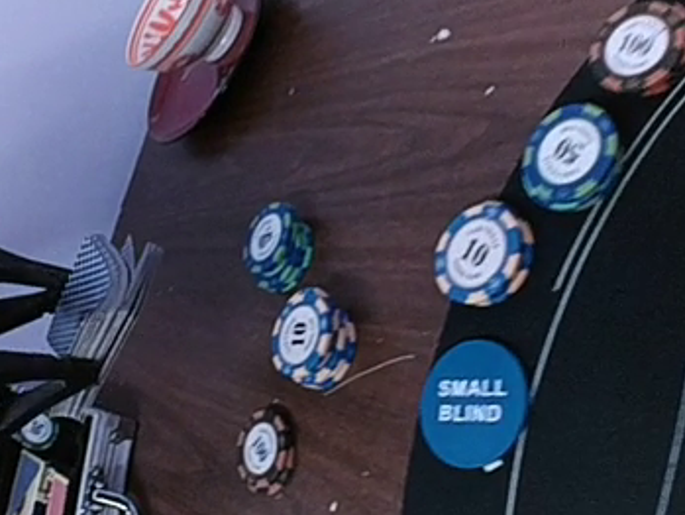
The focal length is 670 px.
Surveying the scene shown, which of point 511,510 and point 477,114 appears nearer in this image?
point 511,510

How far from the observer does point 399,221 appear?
31.2cm

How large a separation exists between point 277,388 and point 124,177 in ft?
1.306

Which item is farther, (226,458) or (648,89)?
(226,458)

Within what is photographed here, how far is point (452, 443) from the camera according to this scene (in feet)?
0.796

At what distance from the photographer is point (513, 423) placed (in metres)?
0.226

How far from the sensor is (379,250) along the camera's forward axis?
12.41 inches

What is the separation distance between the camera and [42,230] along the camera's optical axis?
0.601 m

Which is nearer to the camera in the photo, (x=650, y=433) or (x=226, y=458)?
(x=650, y=433)

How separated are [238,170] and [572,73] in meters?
0.247

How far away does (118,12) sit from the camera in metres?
0.645

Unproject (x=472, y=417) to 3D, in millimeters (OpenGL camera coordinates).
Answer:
(48, -59, -240)

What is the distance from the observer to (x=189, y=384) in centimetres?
40.6

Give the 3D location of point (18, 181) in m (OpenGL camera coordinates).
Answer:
(-0.310, 0.071, -0.583)

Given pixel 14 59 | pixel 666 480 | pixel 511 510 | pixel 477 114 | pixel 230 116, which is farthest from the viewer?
pixel 14 59

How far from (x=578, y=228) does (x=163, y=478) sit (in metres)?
0.297

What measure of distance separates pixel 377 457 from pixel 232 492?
4.20 inches

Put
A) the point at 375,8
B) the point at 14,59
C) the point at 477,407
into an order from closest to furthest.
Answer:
the point at 477,407, the point at 375,8, the point at 14,59

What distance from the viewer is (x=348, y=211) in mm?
342

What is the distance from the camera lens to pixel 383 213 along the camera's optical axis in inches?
12.70

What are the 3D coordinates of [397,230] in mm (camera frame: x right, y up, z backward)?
(26, 12, -311)

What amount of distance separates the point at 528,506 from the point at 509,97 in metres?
0.171

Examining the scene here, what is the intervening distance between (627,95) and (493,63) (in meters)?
0.080
